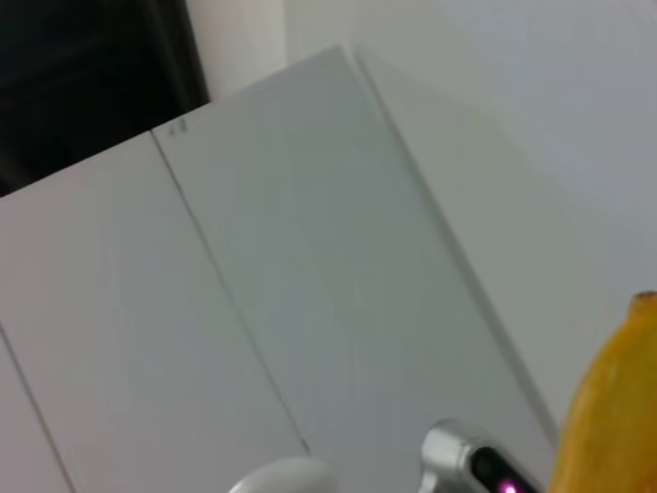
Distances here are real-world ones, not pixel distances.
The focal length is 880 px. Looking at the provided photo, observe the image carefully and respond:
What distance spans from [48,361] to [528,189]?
33.28 inches

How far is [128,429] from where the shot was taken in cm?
140.6

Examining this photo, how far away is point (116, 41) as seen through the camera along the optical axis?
3000mm

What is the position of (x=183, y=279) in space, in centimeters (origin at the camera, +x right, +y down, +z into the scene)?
(-23.2, 5.3, 142.6)

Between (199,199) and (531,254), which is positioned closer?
(531,254)

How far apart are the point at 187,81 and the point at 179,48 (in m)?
0.105

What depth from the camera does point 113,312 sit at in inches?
56.45

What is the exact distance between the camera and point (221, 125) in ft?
4.723

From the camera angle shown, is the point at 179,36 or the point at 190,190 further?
the point at 179,36

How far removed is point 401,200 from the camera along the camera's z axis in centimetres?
139.1

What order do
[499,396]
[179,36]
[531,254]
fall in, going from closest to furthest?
[531,254], [499,396], [179,36]

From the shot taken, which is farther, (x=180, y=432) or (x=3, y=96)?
(x=3, y=96)

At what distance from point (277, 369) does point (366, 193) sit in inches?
12.31

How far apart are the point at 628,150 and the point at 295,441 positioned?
0.795 m

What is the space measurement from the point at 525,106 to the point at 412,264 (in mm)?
511

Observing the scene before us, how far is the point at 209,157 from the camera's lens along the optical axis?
143.8 centimetres

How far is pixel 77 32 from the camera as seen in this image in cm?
291.5

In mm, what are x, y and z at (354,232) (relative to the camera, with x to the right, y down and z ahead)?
(42, -22, 1398)

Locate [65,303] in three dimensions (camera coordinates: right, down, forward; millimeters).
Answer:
(-420, 93, 1444)

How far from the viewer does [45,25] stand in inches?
112.13

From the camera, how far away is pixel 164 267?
1432mm

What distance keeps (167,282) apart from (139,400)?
0.194 metres

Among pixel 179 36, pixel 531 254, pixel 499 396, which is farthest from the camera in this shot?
pixel 179 36
